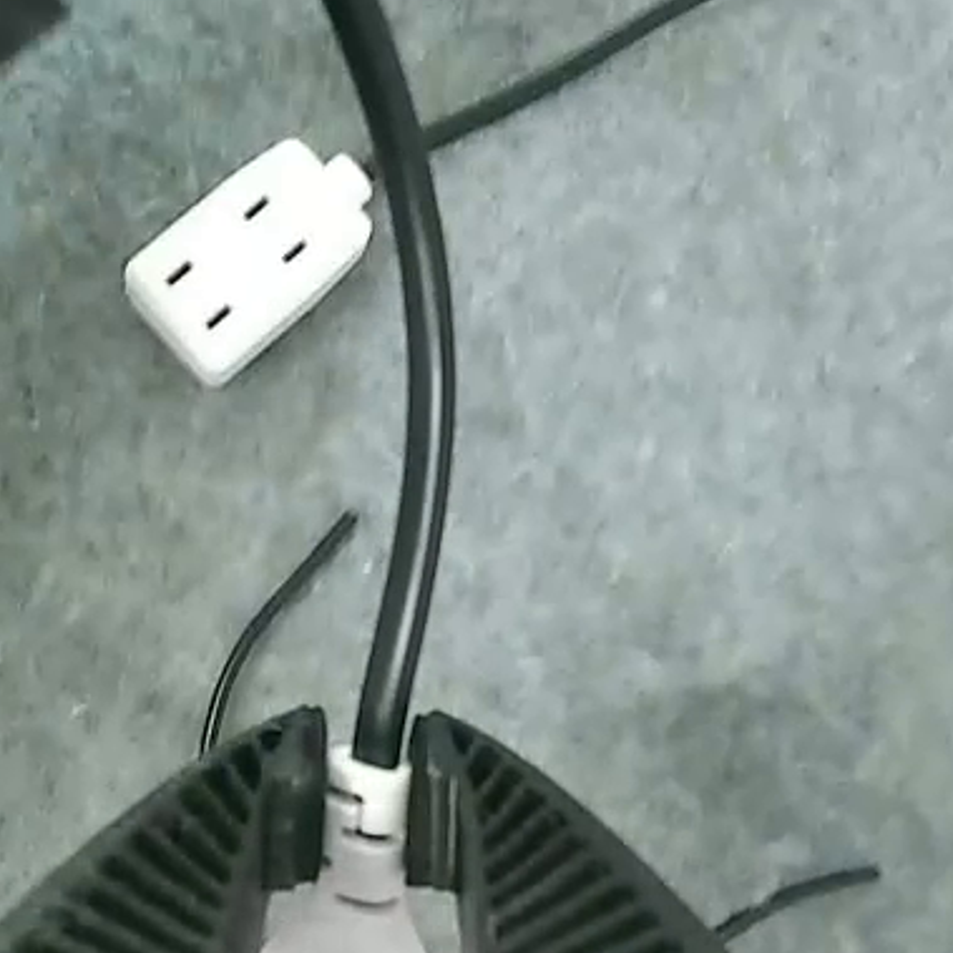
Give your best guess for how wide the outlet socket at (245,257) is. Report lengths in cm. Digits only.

3.4

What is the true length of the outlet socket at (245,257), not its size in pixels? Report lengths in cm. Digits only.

6.0

